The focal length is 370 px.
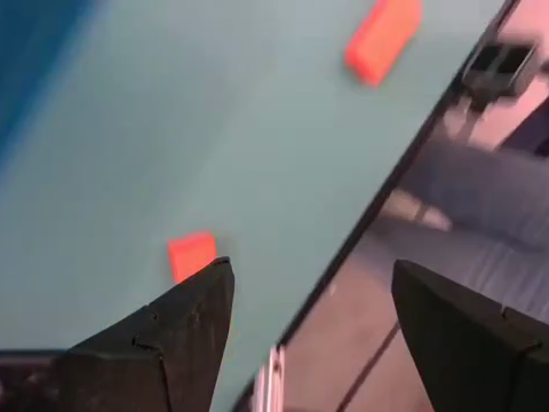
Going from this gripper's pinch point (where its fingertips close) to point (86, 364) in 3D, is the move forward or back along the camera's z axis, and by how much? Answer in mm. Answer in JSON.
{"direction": "back", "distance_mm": 70}

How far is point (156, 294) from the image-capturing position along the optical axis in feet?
0.836

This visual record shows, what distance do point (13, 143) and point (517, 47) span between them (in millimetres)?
366

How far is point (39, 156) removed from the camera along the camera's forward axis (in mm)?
193

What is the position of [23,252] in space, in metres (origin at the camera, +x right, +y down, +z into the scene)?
(-0.138, 0.025, 0.204)

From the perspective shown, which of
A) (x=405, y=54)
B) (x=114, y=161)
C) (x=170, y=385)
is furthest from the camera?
(x=405, y=54)

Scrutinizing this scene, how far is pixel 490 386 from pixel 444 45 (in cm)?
32.3

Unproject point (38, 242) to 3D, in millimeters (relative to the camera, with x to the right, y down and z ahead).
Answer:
(-131, 20, 206)

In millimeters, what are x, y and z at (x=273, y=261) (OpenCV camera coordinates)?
(0, 45, 301)

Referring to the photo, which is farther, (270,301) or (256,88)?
(270,301)

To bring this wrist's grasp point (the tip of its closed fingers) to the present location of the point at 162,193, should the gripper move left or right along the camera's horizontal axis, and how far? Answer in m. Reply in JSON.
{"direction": "left", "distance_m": 0.082}

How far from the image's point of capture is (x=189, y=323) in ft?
0.225

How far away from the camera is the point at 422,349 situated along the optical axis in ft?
0.286

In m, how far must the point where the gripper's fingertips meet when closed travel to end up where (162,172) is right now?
0.151

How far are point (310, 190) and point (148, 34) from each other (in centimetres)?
15.8

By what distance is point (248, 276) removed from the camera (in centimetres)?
29.2

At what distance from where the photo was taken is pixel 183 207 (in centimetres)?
24.5

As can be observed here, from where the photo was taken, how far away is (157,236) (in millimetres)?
242

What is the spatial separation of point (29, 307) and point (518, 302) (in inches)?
19.50

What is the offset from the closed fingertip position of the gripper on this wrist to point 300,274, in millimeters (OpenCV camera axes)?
(10, 39, 212)

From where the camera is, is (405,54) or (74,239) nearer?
(74,239)

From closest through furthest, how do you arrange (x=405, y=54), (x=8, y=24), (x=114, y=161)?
(x=8, y=24) < (x=114, y=161) < (x=405, y=54)

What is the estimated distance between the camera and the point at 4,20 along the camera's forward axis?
168 millimetres

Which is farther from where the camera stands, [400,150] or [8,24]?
[400,150]

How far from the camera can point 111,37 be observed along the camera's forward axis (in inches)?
7.57

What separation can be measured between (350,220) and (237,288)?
0.117 meters
